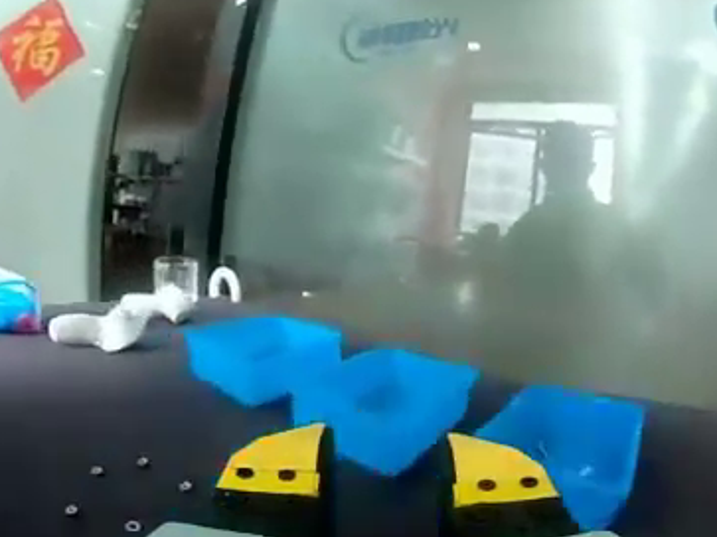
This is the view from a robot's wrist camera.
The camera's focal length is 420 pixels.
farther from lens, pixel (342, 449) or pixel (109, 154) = Pixel (109, 154).
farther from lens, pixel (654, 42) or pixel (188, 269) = Pixel (188, 269).
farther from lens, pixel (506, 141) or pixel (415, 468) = Pixel (506, 141).
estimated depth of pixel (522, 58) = 20 inches.
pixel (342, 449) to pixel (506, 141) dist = 18 inches.
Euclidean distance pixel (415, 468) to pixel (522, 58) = 21 inches.
